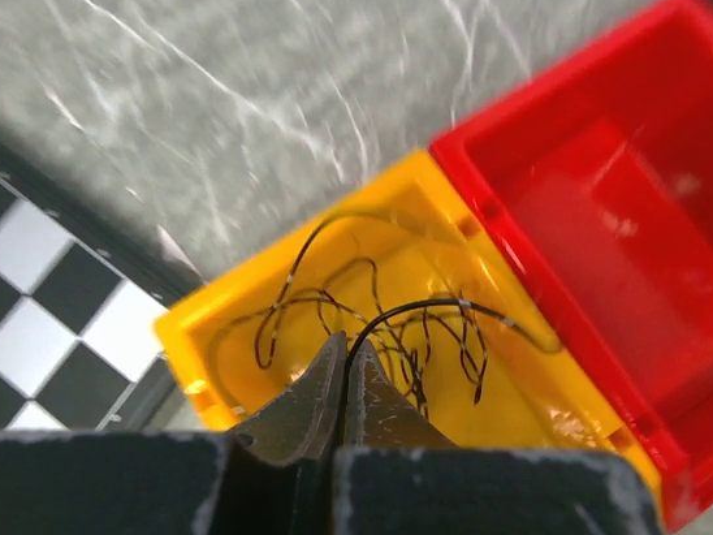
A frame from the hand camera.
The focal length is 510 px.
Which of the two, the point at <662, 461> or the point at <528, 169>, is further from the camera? The point at <528, 169>
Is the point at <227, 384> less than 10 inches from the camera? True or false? True
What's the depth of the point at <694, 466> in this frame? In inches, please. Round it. 7 inches
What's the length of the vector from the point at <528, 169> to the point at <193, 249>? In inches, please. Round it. 7 inches
